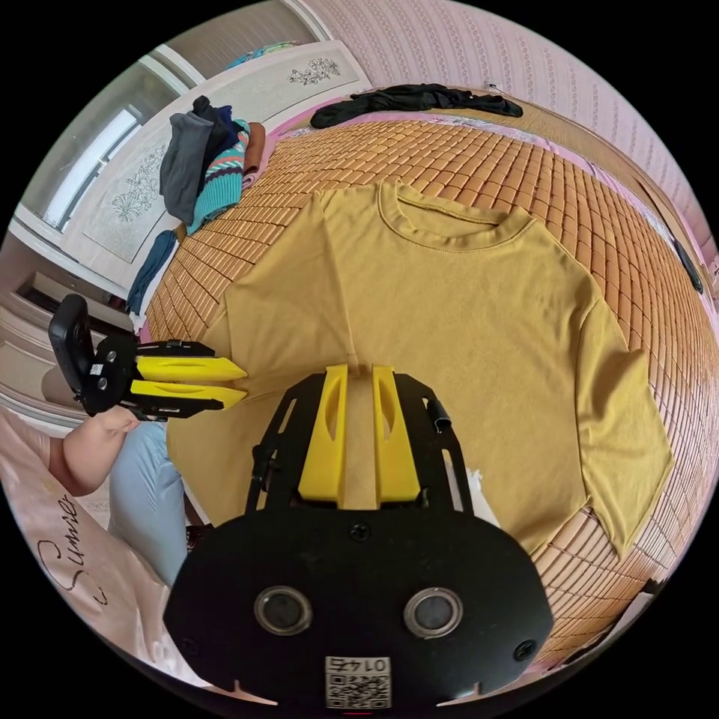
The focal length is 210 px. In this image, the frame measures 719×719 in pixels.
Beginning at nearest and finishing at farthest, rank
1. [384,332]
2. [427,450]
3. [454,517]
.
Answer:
[454,517]
[427,450]
[384,332]

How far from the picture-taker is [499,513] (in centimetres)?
12.0

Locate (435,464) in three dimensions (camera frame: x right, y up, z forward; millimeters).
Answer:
(26, -33, 65)

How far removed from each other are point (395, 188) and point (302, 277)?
180mm

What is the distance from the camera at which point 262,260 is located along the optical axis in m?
0.26

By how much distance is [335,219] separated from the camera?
242mm

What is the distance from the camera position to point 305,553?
1.50 inches

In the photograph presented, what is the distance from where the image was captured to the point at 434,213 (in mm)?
203

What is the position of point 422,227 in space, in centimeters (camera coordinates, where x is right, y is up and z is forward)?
(7.1, 16.0, 20.3)

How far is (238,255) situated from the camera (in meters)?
0.29

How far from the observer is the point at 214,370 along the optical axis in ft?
0.61

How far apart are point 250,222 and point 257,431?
1.244 feet

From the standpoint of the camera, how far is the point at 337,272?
21.5cm

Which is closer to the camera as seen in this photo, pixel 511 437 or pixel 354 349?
pixel 511 437

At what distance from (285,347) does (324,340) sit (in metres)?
0.05

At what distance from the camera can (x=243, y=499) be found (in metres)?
0.19

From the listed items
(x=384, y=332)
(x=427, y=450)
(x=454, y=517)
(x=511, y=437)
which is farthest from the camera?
(x=384, y=332)

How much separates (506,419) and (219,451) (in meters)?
0.29

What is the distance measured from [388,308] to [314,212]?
20.9 cm

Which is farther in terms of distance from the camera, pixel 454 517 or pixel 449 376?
pixel 449 376

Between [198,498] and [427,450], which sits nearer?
[427,450]

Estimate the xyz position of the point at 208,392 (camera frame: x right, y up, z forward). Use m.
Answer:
(-0.144, -0.024, 0.168)

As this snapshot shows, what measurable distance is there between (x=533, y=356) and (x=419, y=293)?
116 millimetres
